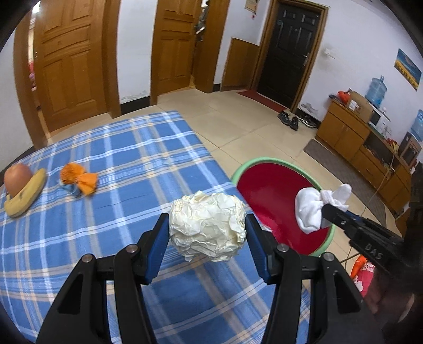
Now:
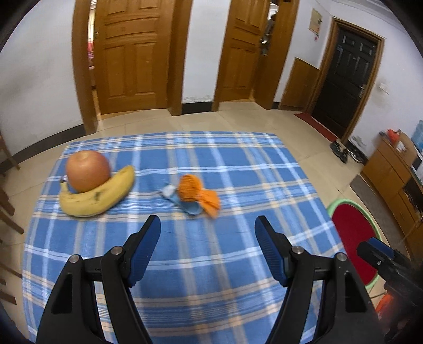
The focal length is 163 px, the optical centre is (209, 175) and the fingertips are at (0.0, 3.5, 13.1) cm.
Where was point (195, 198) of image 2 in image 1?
[71, 180]
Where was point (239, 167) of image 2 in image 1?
[124, 148]
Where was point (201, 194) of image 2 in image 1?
[79, 177]
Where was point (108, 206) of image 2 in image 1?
[29, 201]
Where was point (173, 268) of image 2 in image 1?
[62, 241]
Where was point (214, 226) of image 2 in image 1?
[91, 203]
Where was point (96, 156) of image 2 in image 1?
[20, 166]
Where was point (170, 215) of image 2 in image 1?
[64, 199]
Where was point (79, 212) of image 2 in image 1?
[13, 211]
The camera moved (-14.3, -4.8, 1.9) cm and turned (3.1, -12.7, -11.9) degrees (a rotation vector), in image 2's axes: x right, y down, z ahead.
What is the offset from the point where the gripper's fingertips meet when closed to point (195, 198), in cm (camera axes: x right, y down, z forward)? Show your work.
Same point in image 1: (71, 180)
Lens distortion: too large to triangulate
Depth by eye ≈ 19.8 cm
Right of the camera = (x − centre x) × depth ÷ focal length = (195 − 209) × 19.8 ÷ 163 = -1.7 cm
Down from the camera = (y − centre y) × depth ÷ focal length = (198 − 175) × 19.8 ÷ 163 = 2.8 cm
Offset = (right, down, depth) − fingertips = (-1.7, 2.8, 19.8) − (0.0, 3.5, 13.1) = (-1.7, -0.7, 6.7) cm
Between the fingers? no
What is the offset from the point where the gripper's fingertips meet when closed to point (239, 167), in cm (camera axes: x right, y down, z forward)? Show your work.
Same point in image 1: (124, 148)
Lens distortion: too large to triangulate
Depth by eye ≈ 29.6 cm
Right of the camera ≈ 5.5 cm
Down from the camera ≈ -1.3 cm
Offset = (right, down, depth) − fingertips = (5.5, -1.3, 29.6) − (0.0, 3.5, 13.1) = (5.5, -4.8, 16.5) cm
Between the fingers? no
